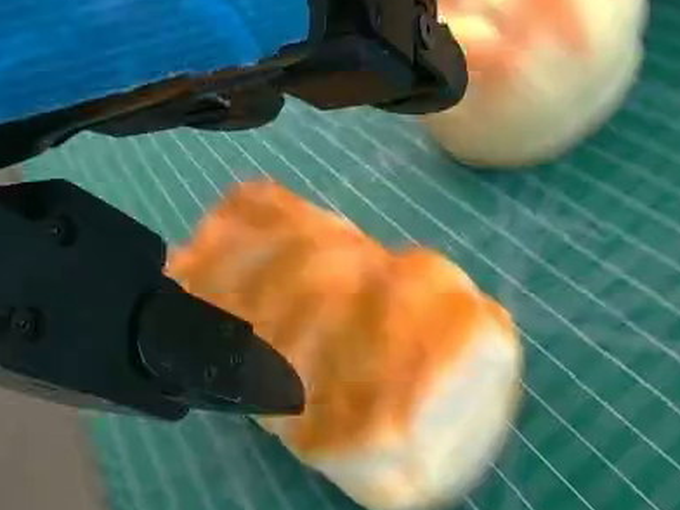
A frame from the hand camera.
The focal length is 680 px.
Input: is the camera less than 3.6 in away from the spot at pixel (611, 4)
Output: No.
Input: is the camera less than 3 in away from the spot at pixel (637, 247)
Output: No.
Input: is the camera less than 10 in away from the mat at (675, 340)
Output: Yes.
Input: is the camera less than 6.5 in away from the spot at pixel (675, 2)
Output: No.
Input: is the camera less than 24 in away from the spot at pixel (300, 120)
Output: Yes.
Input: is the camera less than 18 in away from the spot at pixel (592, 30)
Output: Yes.
